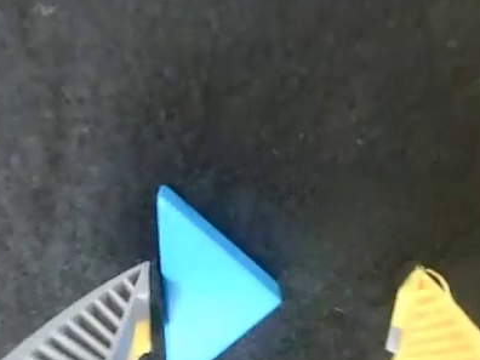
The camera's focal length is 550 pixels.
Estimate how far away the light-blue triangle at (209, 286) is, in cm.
11.4
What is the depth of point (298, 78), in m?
0.101
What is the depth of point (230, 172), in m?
0.108
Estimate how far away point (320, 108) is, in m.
0.103
